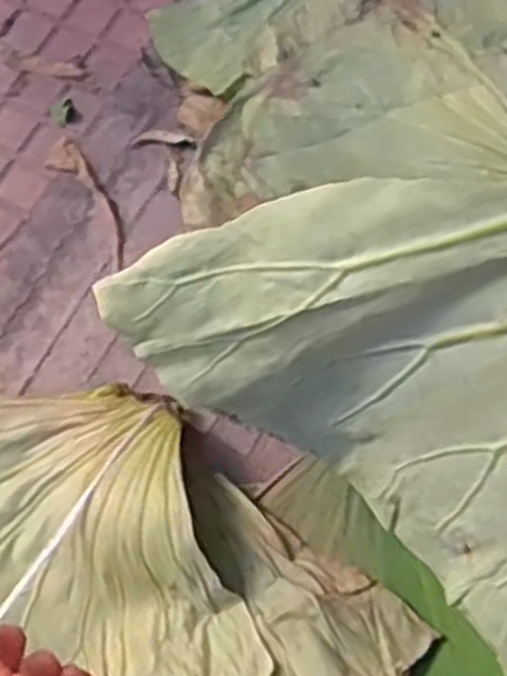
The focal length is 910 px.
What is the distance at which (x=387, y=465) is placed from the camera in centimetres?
45.2

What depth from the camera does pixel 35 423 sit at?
0.78m

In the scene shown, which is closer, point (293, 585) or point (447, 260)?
point (447, 260)

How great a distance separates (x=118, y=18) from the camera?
3.126ft

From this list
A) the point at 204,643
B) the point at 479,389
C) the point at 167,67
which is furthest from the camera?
the point at 167,67

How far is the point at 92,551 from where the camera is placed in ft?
2.45

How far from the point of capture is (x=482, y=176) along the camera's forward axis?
2.716ft

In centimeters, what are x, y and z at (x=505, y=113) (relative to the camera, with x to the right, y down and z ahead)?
(23.8, -21.2, 84.1)

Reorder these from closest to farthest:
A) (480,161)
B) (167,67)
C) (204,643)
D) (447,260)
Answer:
(447,260) → (204,643) → (480,161) → (167,67)

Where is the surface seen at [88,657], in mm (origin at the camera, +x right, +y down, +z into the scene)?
(-126, 243, 740)

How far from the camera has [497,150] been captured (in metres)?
0.83

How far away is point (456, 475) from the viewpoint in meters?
0.42

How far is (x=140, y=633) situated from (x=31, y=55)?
57.7cm

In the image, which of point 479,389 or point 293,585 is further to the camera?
point 293,585

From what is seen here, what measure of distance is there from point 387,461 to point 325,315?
3.97 inches

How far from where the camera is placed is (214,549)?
0.77m

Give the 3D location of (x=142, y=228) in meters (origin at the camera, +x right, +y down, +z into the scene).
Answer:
(-0.106, -0.106, 0.876)

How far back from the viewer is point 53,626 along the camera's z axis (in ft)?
2.46

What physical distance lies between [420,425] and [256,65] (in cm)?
58.7

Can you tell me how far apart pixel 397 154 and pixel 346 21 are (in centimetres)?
16.6

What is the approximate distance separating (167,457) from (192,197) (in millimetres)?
250

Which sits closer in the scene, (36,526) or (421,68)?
(36,526)

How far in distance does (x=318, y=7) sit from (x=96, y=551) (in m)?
0.57
